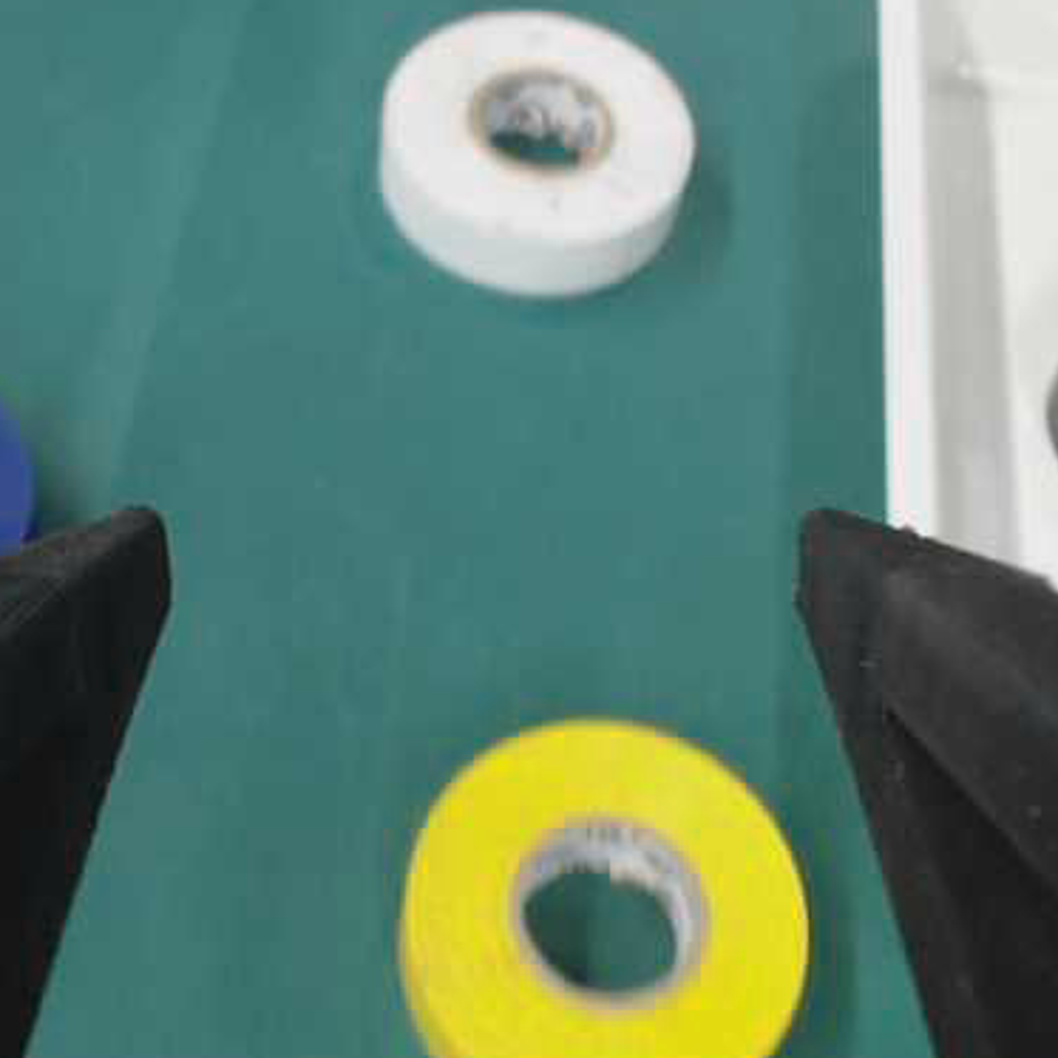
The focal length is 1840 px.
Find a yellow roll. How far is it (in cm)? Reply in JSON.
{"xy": [608, 909], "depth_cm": 34.4}
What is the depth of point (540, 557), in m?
0.387
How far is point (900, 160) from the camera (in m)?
0.413
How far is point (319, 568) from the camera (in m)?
0.379
